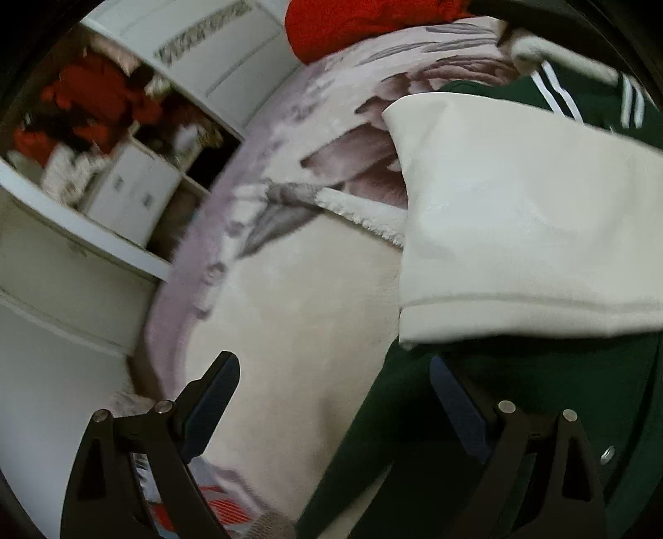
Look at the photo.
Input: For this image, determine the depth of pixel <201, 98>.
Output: 871mm or so.
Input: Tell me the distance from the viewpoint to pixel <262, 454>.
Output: Around 201mm.
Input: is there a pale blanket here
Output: Yes
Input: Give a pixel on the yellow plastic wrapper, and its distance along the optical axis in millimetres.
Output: No yellow plastic wrapper in view, so I can't say.
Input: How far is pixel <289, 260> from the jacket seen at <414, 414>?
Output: About 208mm, straight-line.
